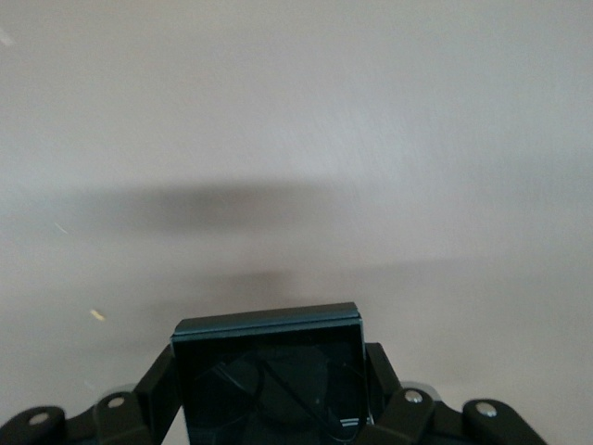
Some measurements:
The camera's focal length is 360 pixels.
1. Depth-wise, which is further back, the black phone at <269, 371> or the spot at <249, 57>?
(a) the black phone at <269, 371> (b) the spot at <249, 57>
b
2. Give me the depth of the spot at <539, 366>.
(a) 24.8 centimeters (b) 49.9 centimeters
a
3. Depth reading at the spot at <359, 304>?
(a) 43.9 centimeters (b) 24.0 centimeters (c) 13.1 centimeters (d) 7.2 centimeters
b
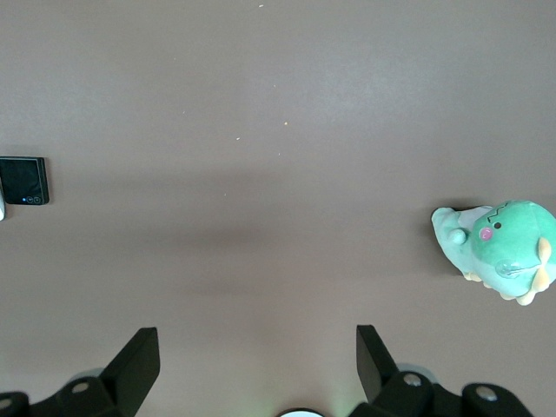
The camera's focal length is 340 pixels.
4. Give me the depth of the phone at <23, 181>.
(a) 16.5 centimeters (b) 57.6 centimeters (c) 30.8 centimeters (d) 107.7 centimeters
b
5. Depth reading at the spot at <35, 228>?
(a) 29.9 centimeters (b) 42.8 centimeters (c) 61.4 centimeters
c
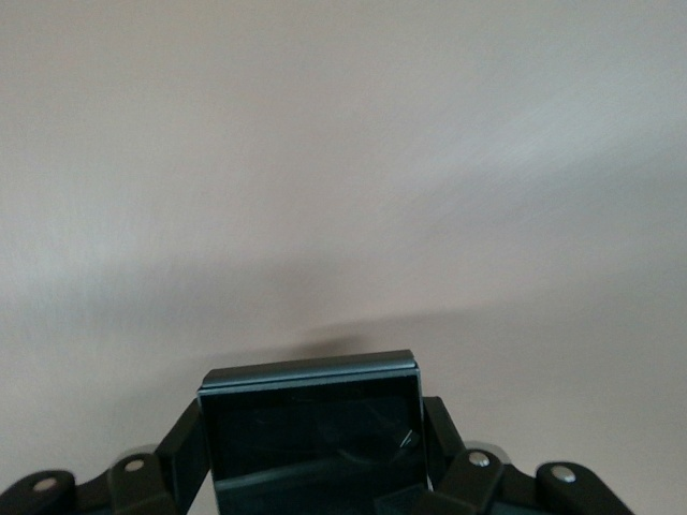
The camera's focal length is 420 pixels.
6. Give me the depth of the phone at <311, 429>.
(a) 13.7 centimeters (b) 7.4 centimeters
a
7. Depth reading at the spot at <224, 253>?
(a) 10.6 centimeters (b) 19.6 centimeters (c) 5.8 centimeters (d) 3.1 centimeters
b
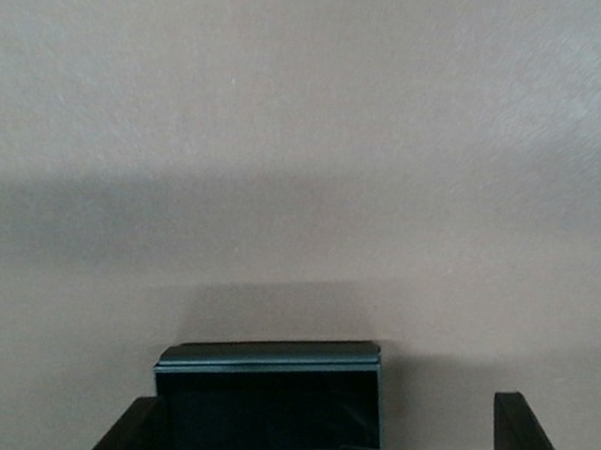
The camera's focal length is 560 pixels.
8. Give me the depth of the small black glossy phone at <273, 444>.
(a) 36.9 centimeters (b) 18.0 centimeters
b
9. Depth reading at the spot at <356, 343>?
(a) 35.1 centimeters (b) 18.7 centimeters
b
